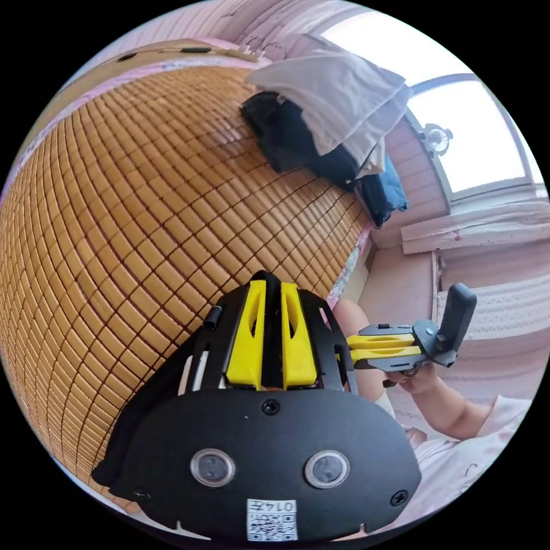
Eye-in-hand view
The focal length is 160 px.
How far into the scene is the point at column 167, row 203, counting from the camera? Give it in cm. Digits only.
19.7
What's the spatial distance between the point at column 167, row 203 and the point at column 307, row 343? Give it in cm. Digits only.
26.6
Where along the depth axis is the point at column 176, row 381, counting from the camera? Give it in cm. Digits only.
17.7
Identify the one closer to the camera: the point at column 307, row 343 or the point at column 307, row 209.
point at column 307, row 343
